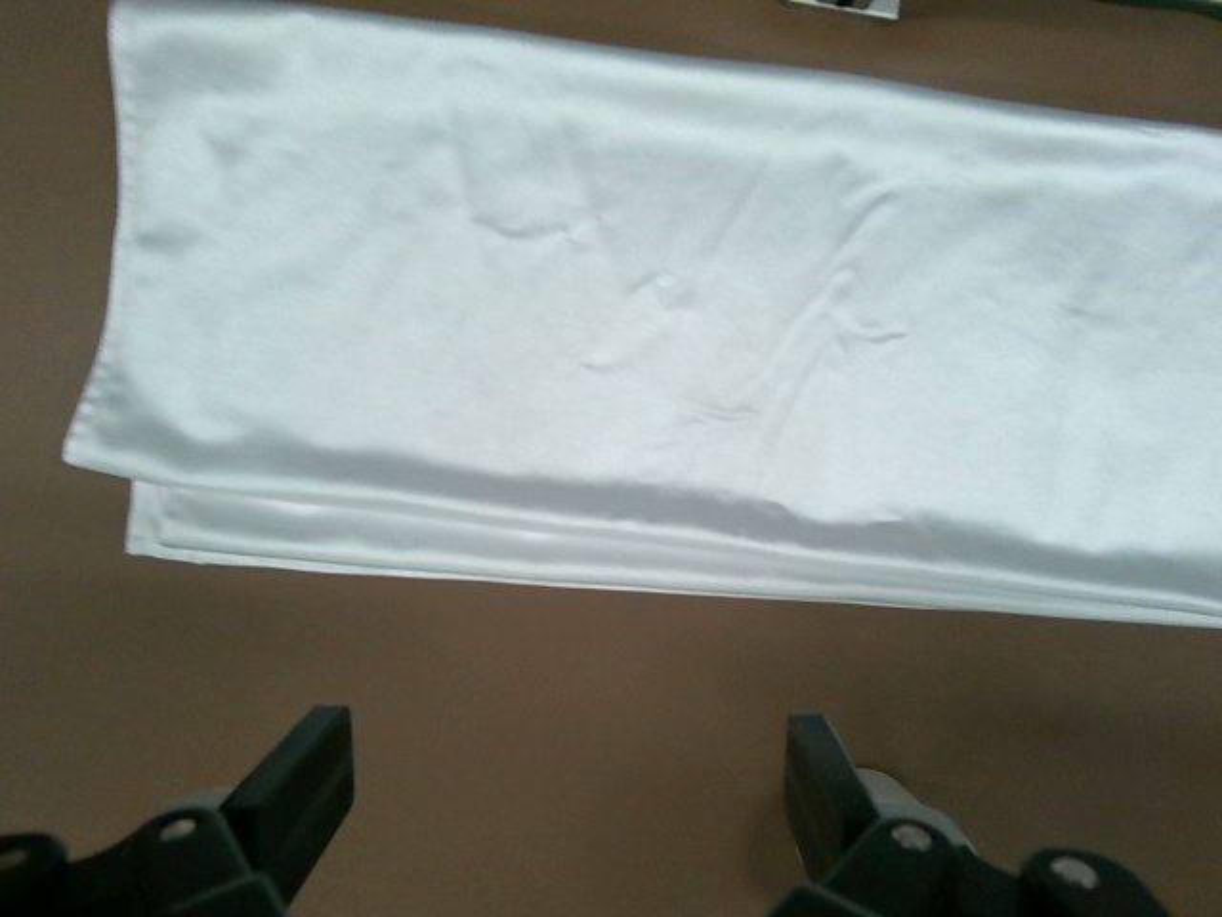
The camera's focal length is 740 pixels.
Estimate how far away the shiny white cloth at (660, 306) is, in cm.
49.5
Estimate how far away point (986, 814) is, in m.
0.518
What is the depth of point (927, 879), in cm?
9.6
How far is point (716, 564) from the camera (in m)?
0.495
